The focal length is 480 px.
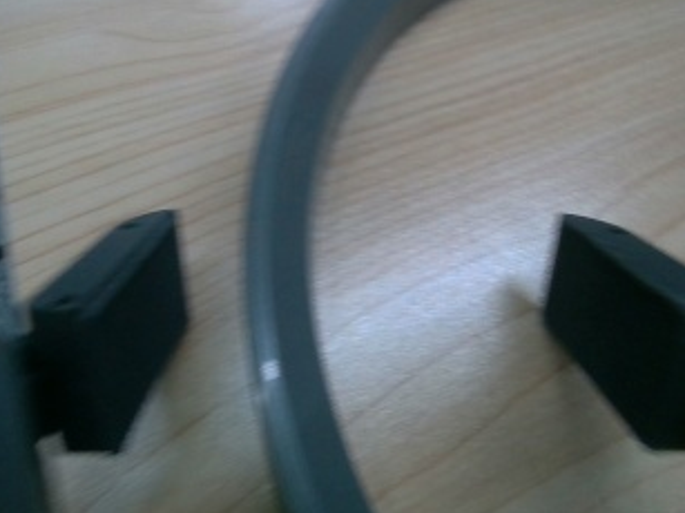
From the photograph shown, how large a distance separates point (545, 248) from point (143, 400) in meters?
0.088

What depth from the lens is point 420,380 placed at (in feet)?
0.317

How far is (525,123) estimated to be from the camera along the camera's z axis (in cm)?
12.4

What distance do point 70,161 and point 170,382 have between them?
6.1cm

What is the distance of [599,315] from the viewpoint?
79 mm

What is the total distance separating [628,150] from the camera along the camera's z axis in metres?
0.122

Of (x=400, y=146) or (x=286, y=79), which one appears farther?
(x=400, y=146)

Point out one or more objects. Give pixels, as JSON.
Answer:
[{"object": "grey band", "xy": [284, 313]}]

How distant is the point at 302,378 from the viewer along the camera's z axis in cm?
7.7

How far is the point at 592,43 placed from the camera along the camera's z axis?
0.138 m

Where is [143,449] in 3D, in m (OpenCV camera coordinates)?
(-0.037, 0.036, 0.089)

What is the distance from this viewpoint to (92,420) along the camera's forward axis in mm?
65

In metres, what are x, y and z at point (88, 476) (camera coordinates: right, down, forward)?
(-0.046, 0.040, 0.087)

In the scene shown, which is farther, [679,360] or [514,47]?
[514,47]

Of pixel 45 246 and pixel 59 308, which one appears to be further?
pixel 45 246

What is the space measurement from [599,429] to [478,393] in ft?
0.079

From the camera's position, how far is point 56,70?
0.126 m
